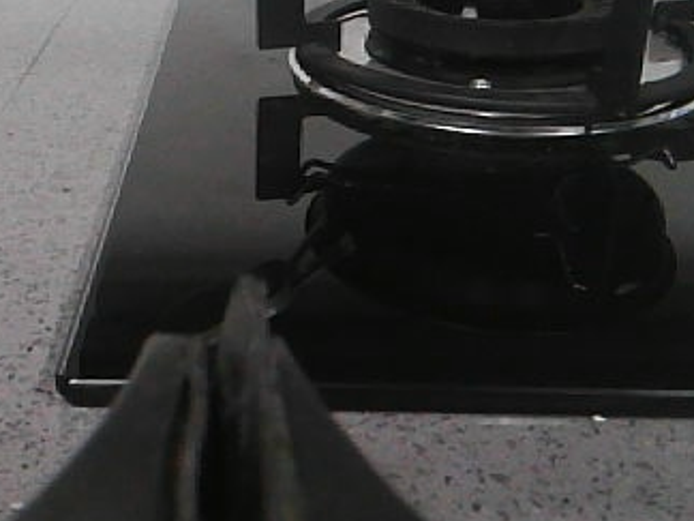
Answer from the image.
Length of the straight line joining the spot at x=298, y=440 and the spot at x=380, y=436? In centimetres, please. I'd say 15.5 centimetres.
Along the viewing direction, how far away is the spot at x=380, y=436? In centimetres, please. Around 24.7 centimetres.
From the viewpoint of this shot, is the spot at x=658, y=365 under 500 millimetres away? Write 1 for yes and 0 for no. 1
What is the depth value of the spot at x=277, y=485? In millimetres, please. Roughly 87 millimetres from the viewpoint.
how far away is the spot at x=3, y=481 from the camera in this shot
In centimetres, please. That's 22.5 centimetres.
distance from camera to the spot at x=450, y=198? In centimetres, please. Roughly 34.5 centimetres from the viewpoint.
